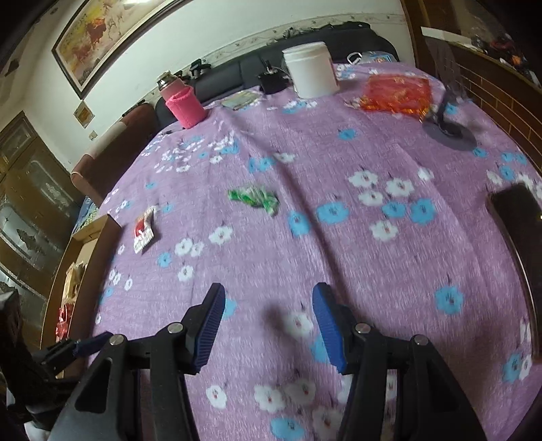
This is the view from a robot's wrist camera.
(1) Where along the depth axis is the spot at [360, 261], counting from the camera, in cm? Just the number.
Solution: 13.6
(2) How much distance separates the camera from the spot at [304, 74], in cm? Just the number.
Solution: 28.2
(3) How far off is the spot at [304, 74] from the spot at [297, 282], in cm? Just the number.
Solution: 34.5
